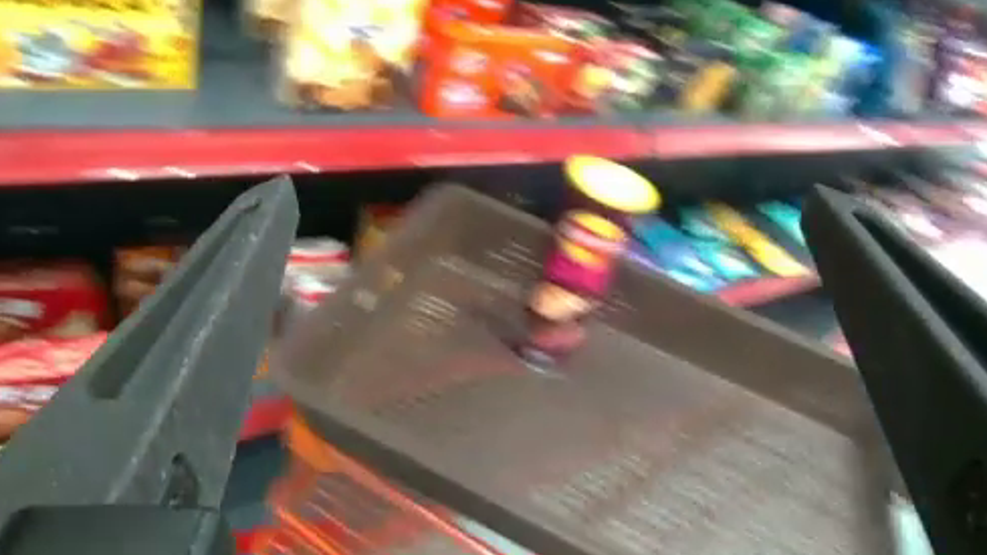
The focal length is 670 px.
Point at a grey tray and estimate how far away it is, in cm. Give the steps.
Location: (679, 455)
Edges: (334, 297), (889, 544)
Apparent span = √((889 − 334)² + (544 − 297)²) = 607 px
True span ≈ 51.6 cm
Depth = focal length × true span / apparent span = 670 × 51.6 / 607 = 57.0 cm
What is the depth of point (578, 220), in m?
0.546
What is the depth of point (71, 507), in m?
0.062
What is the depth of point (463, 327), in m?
0.631
